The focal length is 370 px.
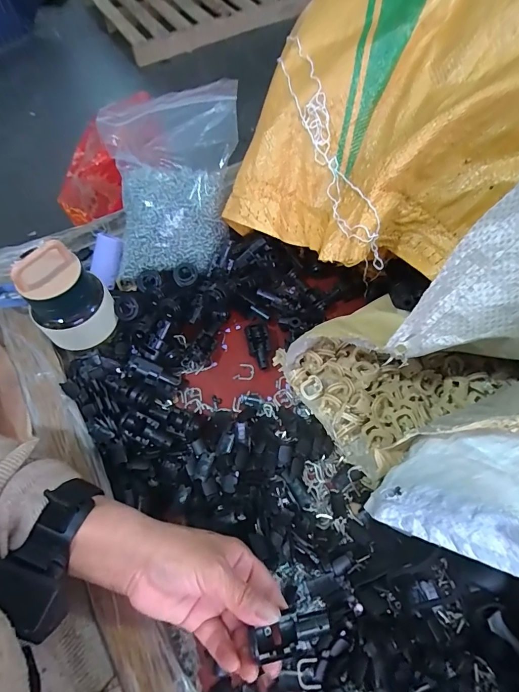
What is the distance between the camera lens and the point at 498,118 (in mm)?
302

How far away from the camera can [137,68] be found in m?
2.25

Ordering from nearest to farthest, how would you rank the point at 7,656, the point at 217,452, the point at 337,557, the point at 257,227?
the point at 7,656 → the point at 337,557 → the point at 217,452 → the point at 257,227

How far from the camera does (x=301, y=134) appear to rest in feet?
1.25

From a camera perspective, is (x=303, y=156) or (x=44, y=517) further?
(x=303, y=156)

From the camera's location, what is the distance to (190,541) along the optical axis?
0.854ft

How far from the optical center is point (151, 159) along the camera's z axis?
0.43 metres

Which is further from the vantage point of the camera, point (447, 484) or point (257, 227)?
point (257, 227)

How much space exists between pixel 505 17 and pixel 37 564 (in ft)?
1.84

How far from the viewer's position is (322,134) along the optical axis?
379mm

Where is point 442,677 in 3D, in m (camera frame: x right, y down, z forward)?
(0.134, 0.242, 0.272)

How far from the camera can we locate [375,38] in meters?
0.35

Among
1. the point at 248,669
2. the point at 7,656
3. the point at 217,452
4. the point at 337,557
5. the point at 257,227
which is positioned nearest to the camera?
the point at 7,656

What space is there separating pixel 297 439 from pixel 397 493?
10.8 cm

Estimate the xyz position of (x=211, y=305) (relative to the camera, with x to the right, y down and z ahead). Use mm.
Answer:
(-54, -46, 424)

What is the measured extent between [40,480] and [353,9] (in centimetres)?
50.3

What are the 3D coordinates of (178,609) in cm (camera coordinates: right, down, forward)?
(-5.8, 18.7, 26.5)

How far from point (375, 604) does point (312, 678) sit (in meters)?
0.07

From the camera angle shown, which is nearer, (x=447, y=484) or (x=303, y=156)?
(x=447, y=484)

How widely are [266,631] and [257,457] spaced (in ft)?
0.44

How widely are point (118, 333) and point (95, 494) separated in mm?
190

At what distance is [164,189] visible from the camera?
40.1cm

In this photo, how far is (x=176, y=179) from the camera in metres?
0.41
